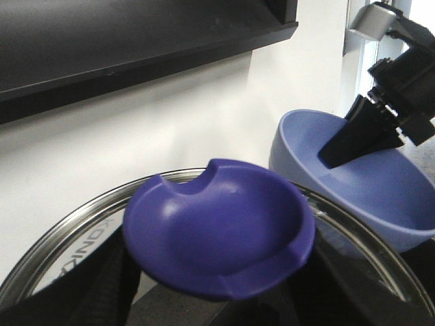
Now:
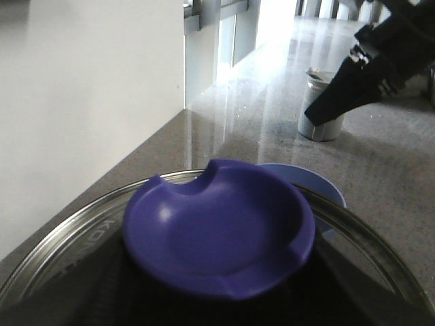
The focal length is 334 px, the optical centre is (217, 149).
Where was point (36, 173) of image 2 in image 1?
hidden
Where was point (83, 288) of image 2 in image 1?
on the gripper
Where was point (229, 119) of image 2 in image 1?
hidden
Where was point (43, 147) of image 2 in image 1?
[246, 156]
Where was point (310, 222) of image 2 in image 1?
on the gripper
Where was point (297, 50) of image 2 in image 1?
out of view
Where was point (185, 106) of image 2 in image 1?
hidden
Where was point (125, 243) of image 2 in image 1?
on the gripper
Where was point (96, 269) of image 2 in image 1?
on the gripper
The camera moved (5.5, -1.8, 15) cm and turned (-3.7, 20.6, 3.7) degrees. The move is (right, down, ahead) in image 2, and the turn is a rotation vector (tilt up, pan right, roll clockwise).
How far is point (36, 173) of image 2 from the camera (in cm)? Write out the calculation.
Same point in image 1: hidden, so can't triangulate
Depth by eye: about 41.5 cm
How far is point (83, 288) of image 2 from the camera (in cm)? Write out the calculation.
Same point in image 1: it moves with the camera, so can't triangulate
Depth by eye: about 8.3 cm
